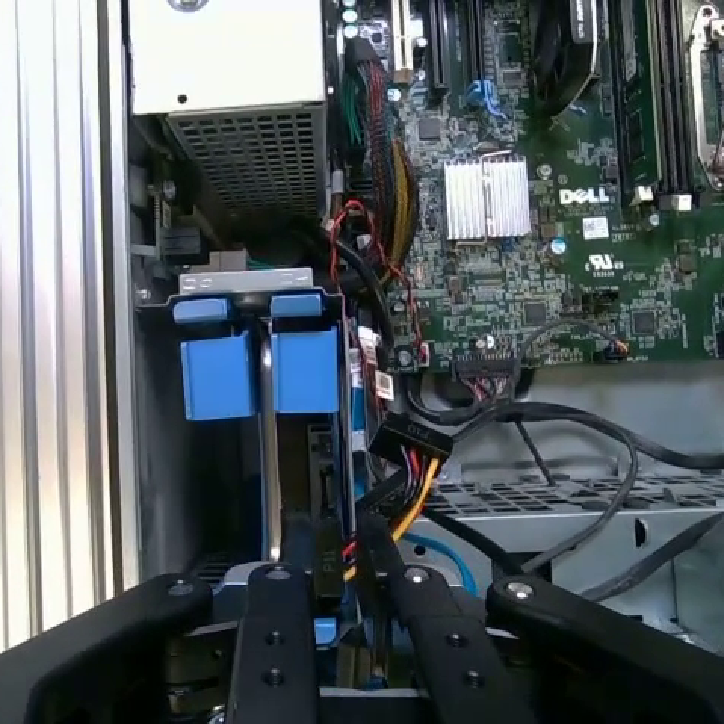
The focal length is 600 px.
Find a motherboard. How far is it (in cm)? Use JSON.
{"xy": [670, 271], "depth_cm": 32.3}
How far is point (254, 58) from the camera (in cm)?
19.1
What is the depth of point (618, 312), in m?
0.324
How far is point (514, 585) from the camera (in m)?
0.109
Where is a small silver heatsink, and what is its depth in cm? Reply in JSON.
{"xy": [488, 194], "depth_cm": 32.2}
